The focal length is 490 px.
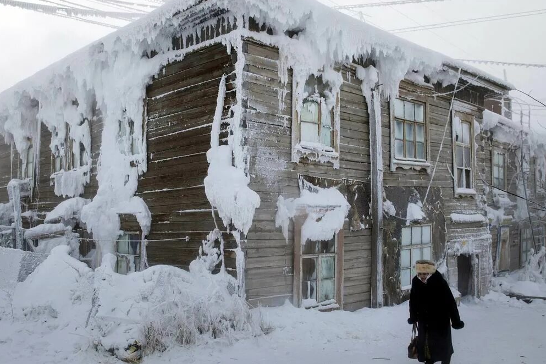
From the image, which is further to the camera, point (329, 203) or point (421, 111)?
point (421, 111)

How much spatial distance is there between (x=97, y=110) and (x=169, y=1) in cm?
454

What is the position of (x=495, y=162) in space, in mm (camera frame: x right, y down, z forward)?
(8415, -742, 18800)

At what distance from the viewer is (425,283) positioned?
6354 mm

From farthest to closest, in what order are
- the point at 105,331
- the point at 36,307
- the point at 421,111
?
the point at 421,111 > the point at 36,307 > the point at 105,331

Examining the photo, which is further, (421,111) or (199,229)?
(421,111)

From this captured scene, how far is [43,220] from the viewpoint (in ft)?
45.9

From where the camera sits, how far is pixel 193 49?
927cm

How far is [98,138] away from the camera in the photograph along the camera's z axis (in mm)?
11983

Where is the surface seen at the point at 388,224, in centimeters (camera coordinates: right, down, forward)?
(255, 94, 1093)

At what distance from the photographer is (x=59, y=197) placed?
526 inches

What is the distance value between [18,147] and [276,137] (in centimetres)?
1046

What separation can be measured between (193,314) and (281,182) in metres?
2.95

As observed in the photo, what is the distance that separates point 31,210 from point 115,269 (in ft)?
18.2

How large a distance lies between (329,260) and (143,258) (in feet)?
12.3

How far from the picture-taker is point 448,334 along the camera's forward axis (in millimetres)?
6270

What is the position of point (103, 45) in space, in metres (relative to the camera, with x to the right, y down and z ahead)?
(-3.56, -2.87, 10.24)

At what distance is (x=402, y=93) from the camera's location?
11.8 m

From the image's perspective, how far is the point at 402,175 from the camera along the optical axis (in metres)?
11.7

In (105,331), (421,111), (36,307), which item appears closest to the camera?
(105,331)

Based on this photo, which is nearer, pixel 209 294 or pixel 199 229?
pixel 209 294

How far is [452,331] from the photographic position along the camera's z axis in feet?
32.7

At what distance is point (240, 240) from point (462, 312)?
676 centimetres
